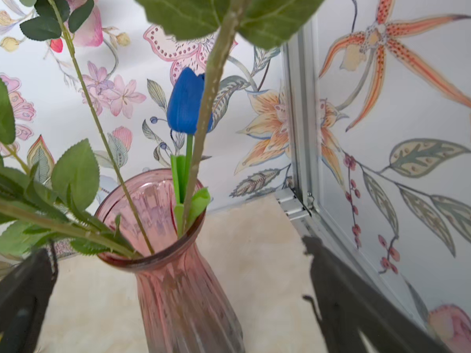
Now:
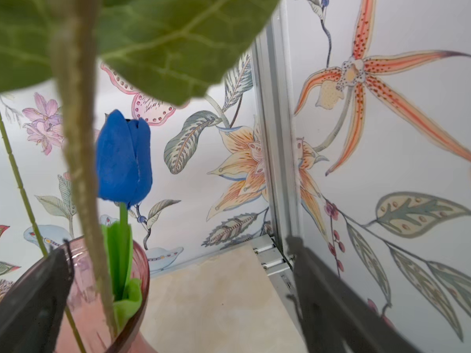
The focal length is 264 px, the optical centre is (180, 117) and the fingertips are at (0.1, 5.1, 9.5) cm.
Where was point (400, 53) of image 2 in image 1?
[418, 18]
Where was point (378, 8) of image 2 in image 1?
out of view
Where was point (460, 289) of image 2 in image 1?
[455, 215]
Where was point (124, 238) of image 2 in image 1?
[187, 167]
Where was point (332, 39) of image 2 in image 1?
[358, 6]
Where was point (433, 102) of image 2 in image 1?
[444, 59]
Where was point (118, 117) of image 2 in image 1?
[189, 72]
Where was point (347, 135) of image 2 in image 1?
[367, 93]
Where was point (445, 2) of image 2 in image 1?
out of view
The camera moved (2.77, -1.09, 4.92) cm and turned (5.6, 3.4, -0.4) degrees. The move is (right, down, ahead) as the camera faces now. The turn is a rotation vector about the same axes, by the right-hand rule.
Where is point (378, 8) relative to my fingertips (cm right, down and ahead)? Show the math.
Same point in image 1: out of view, so can't triangulate
Depth ≈ 20.7 cm
Right of the camera ≈ 15.7 cm
Down from the camera ≈ -8.0 cm
From the fingertips = (right, down, depth) − fingertips = (15.7, -8.0, 20.7) − (0.1, 5.1, 9.5) = (15.6, -13.1, 11.2) cm
Between the fingers? no
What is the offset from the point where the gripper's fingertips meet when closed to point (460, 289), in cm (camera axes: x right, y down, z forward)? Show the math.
Same point in image 1: (455, 215)
Lens distortion: small
Without the rotation = (455, 215) rotated by (-5.6, -3.4, 0.4) degrees = (434, 241)
Disparity in y = 241 − 289 = -48 px
Pixels from centre = 241 − 117 = 124 px
Depth = (focal length × move down − pixels from centre × move ahead) / disparity = (264 × (-1.09) − 124 × 4.92) / (-48) = (-287.76 − 610.08) / (-48) = -897.84 / (-48) = 18.7 cm
Right of the camera ≈ 19.9 cm
Down from the camera ≈ 11.5 cm
From the fingertips = (right, down, depth) − fingertips = (19.9, 11.5, 18.7) − (0.1, 5.1, 9.5) = (19.8, 6.4, 9.2) cm
Between the fingers? no
